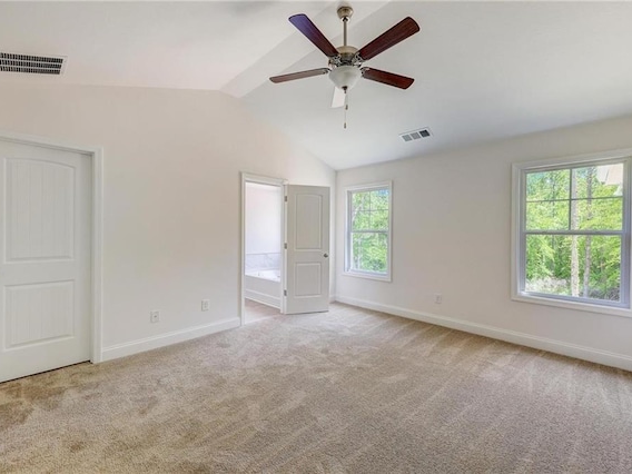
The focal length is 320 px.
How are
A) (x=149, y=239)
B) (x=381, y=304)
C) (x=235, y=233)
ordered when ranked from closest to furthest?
(x=149, y=239)
(x=235, y=233)
(x=381, y=304)

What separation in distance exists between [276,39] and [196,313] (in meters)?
3.02

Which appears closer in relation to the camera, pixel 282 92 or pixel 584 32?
pixel 584 32

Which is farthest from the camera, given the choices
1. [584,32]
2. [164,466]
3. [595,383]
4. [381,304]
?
[381,304]

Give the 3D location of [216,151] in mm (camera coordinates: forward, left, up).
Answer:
(3952, 1220, 1047)

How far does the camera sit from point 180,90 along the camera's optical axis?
359 centimetres

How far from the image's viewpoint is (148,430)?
2.08 m

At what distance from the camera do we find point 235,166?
13.6 ft

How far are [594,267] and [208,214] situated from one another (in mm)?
4289

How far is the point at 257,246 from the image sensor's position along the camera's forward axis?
23.3 feet

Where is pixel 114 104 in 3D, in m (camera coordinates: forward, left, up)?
(3.16, 1.96, 1.29)

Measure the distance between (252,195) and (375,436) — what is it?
5834mm

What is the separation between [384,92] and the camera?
3.39m

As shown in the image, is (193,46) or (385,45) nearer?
(385,45)

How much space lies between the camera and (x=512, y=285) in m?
3.67

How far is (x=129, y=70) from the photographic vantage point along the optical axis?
9.51 ft

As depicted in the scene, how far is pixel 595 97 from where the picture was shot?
110 inches

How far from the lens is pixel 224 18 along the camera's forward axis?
2328 millimetres

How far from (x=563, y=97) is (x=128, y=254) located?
14.7 feet

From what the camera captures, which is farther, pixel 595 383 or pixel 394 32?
pixel 595 383

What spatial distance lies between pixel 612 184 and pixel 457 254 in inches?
67.0

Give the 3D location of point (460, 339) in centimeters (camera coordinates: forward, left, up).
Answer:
(375, -173, -123)

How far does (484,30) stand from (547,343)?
10.4ft
